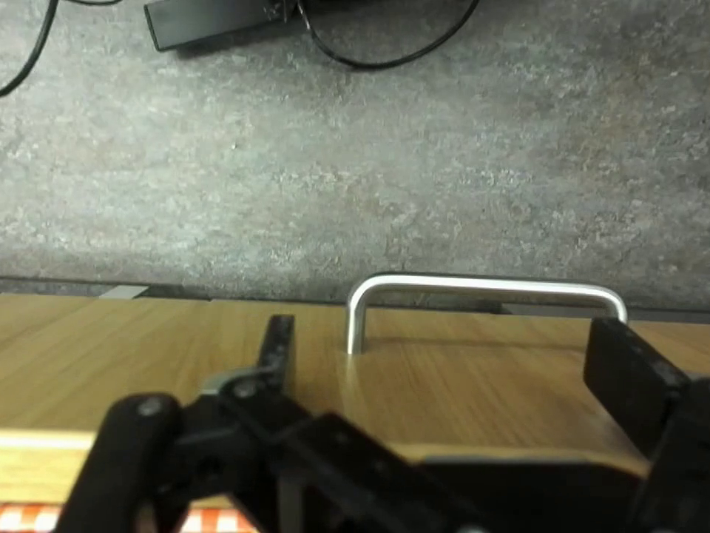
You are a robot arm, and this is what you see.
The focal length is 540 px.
[request] Could you check if the point at (49, 86) is closer to the camera than 0.4 metres?
[reply] Nope.
[request] What is the direct line distance between the point at (709, 118) and the point at (595, 513)?
[reply] The distance is about 1.091 metres.
[request] What's the range from the camera to the point at (709, 118)?
[reply] About 0.966 metres from the camera.
